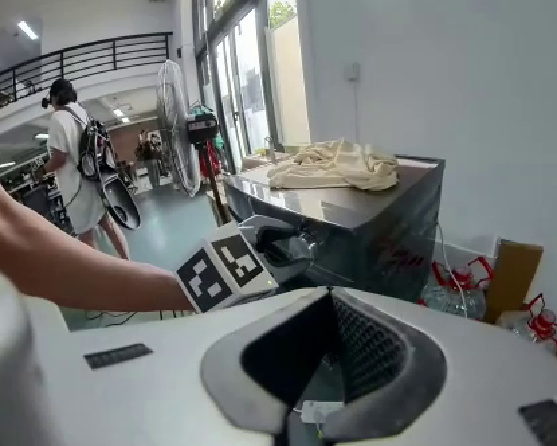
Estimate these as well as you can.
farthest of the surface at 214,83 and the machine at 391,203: the surface at 214,83
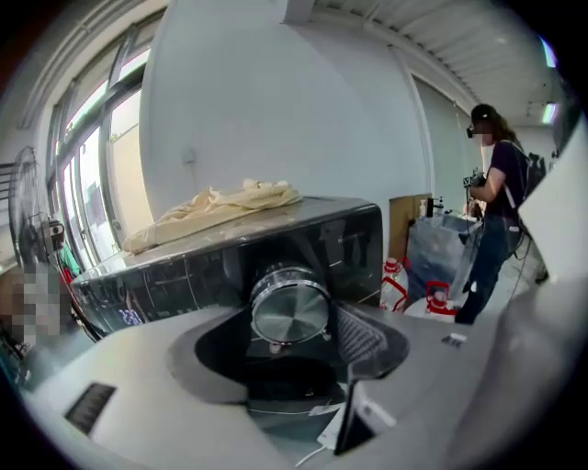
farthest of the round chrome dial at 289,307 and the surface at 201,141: the surface at 201,141
